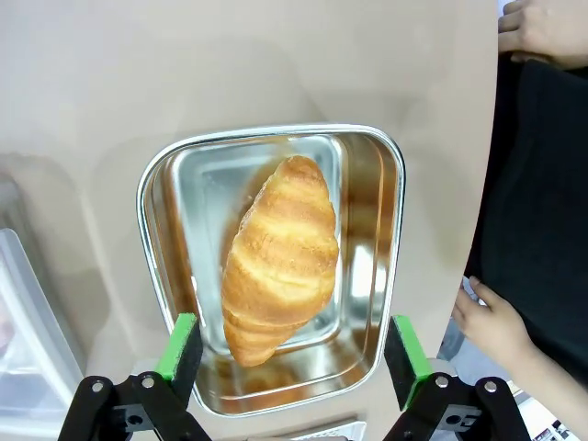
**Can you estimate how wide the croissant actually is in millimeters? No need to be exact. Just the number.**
61

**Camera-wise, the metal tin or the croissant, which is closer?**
croissant

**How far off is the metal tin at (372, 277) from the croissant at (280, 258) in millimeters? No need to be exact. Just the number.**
64

